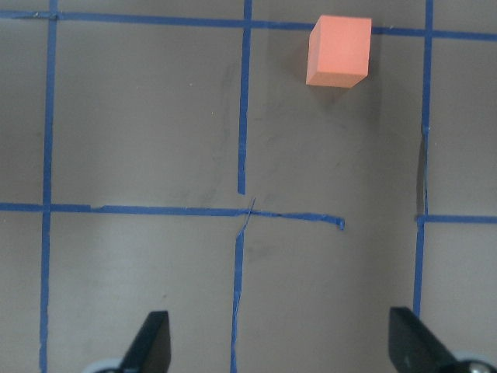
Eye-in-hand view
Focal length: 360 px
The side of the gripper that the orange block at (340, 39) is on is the right.
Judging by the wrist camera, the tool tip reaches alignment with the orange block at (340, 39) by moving up.
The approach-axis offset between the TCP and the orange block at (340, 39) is 26.8 cm.
